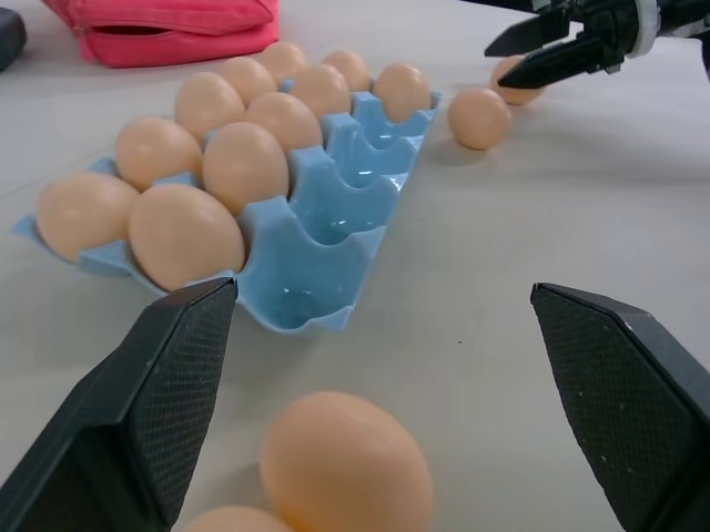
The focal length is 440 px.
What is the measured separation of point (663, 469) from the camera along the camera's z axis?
6.1 cm

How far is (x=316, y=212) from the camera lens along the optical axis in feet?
0.683

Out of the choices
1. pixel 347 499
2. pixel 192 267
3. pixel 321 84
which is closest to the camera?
pixel 347 499

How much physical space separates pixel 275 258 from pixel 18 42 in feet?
1.268

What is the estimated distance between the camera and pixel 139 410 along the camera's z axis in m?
0.059

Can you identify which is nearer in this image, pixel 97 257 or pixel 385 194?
pixel 97 257

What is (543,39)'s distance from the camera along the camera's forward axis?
354 mm

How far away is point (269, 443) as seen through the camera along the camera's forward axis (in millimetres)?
115

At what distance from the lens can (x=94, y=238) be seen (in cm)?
16.9

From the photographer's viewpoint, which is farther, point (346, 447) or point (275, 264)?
point (275, 264)

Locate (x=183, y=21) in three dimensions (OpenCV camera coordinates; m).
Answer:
(-0.155, -0.223, 0.390)

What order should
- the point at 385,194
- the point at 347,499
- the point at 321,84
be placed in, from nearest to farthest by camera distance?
the point at 347,499
the point at 385,194
the point at 321,84

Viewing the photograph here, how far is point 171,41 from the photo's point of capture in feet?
1.291

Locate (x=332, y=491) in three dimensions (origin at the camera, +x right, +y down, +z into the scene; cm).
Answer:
(-0.6, 5.3, 10.2)

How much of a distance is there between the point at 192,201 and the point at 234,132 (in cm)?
4.9

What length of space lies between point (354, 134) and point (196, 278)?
4.93 inches

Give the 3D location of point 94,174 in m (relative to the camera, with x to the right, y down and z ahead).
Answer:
(-0.107, -0.038, 0.178)

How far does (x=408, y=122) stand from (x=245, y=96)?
3.94 inches

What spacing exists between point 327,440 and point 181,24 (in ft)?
1.356

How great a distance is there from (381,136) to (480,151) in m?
0.077

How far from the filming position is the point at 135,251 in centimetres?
16.6

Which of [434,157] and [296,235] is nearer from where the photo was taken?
[296,235]

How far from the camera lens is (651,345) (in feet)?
0.218
